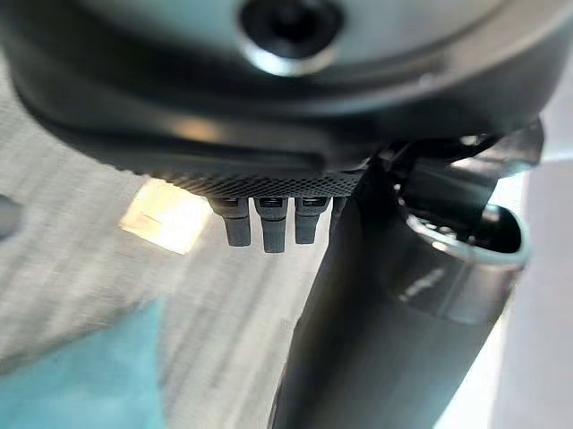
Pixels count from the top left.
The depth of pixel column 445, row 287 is 5.7 cm.
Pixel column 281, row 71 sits 4.7 cm from the camera.
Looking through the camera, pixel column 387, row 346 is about 6.4 cm away.
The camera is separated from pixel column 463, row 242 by 6.4 cm.
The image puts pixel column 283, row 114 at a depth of 5.2 cm.
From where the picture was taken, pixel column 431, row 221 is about 6.7 cm away.
